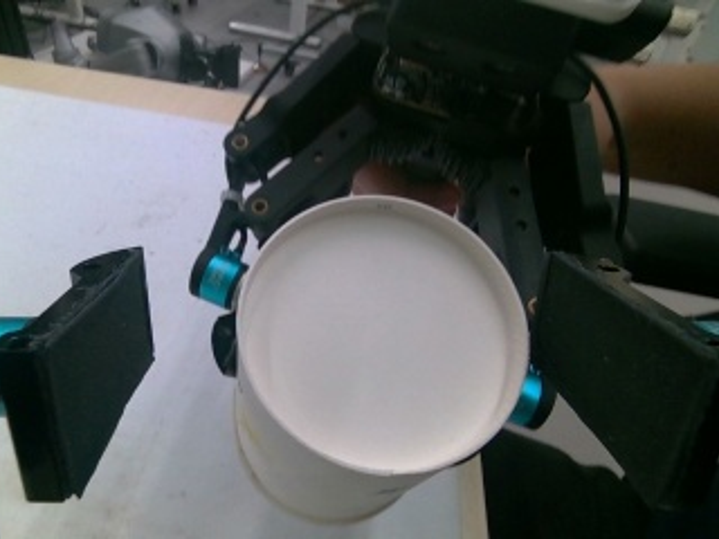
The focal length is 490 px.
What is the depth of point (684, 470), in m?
0.066
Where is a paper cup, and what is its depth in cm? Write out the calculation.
Location: (385, 331)
Edge pixels: (239, 358), (526, 358)
Size in pixels = 526 - 239 = 287 px
Physical size ≈ 4.9 cm
Distance from the camera = focal length · physical size / size in pixels = 490 · 4.9 / 287 = 8.4 cm
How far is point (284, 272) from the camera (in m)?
0.084
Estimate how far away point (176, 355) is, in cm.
26.2
